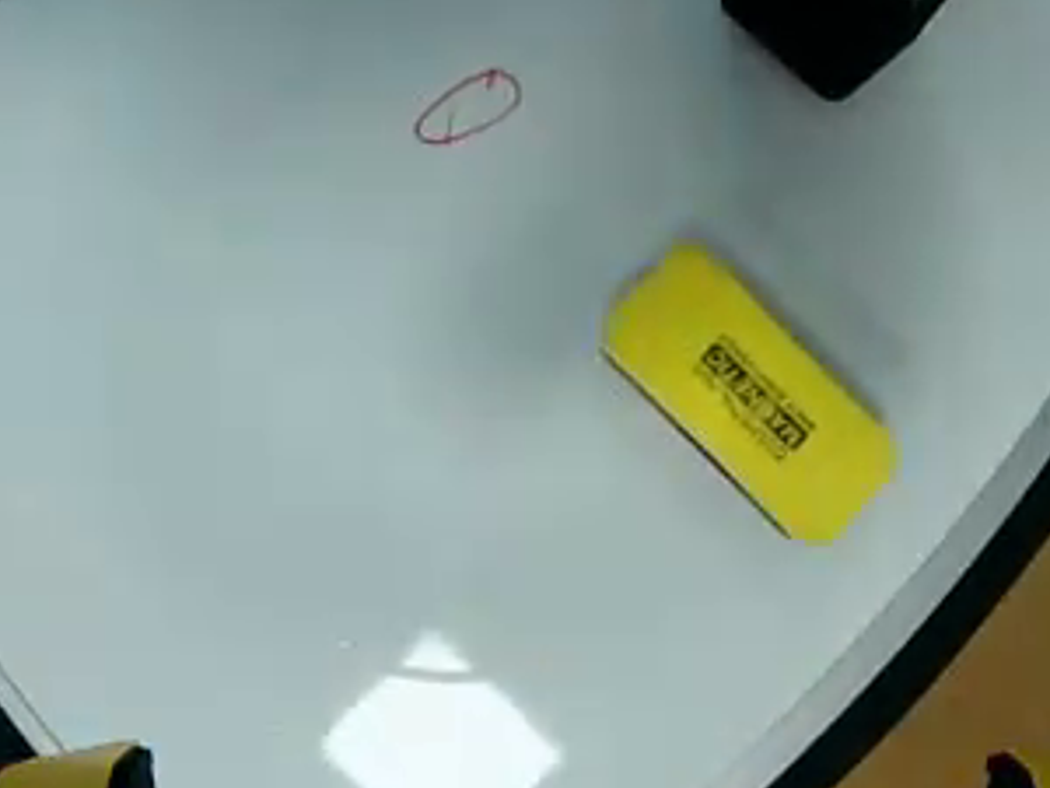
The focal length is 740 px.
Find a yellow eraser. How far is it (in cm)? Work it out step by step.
Position in the image: (698, 341)
Edges: (637, 282), (860, 505)
Apparent size = √((860 - 637)² + (505 - 282)²) = 315 px
Actual size ≈ 10.9 cm
Depth = focal length × actual size / apparent size = 740 × 10.9 / 315 = 25.6 cm
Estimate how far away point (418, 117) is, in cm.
27.5
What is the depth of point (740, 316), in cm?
24.6
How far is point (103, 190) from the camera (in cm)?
27.6
